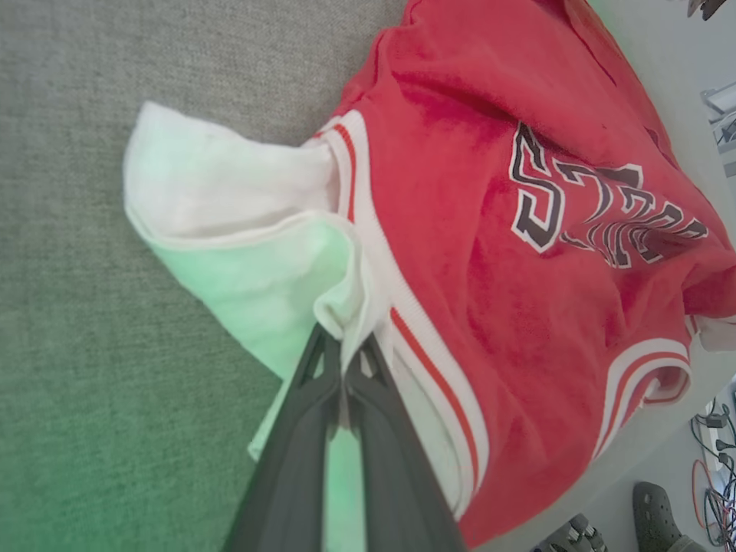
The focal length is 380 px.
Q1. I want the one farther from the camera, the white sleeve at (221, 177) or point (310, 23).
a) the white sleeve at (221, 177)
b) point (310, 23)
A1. b) point (310, 23)

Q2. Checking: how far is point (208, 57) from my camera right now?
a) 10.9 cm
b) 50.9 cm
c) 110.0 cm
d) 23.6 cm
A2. a) 10.9 cm

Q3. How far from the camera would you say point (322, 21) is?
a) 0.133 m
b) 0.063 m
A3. a) 0.133 m

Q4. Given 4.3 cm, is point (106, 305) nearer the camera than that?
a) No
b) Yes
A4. a) No

